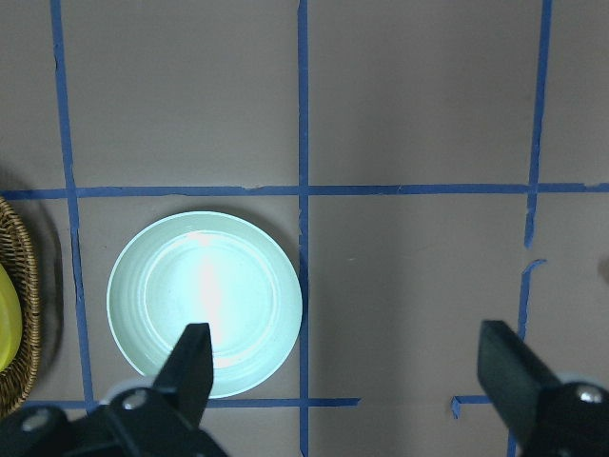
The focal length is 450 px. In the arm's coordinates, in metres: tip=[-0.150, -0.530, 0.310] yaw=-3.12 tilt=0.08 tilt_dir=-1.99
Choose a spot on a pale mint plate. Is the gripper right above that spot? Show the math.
Pale mint plate: pixel (205, 301)
Where the gripper would land: (319, 225)
Offset right in the image: about -0.122 m
Offset up in the image: about -0.078 m
Image right, in the arm's axes = (cos(yaw), sin(yaw)) = (cos(-3.12), sin(-3.12)) = (-1.000, -0.022)
Image up, in the arm's axes = (-sin(yaw), cos(yaw)) = (0.022, -1.000)
Move = offset right * image right + offset up * image up = -0.122 * (-1.000, -0.022) + (-0.078) * (0.022, -1.000) = (0.120, 0.081) m
New position = tip + move = (-0.150, -0.530) + (0.120, 0.081) = (-0.030, -0.449) m
Length of the move = sqrt(0.120^2 + 0.081^2) = 0.145 m
Lined up (within 0.02 m)? 0.145 >= 0.02, so no
